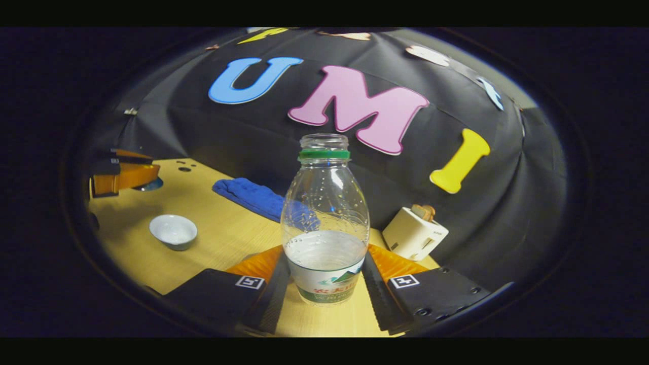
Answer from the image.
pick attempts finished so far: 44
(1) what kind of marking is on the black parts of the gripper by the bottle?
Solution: small black and white square tags
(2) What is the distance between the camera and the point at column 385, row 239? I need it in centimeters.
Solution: 62.8 centimetres
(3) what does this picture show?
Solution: a fisheye view of a gripper holding an open clear bottle above a wooden table, with large letters on a dark backdrop.
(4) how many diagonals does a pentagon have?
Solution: five diagonals
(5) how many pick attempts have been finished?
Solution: 44 pick attempts have been finished so far.
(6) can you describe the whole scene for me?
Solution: a gripper with orange fingers is holding a clear plastic bottle over a light wooden table. around it are a small white bowl, a blue cloth and a white toaster-like box, with another orange and black gripper off to the left. behind it all hangs a dark cloth with big colourful letters on it.
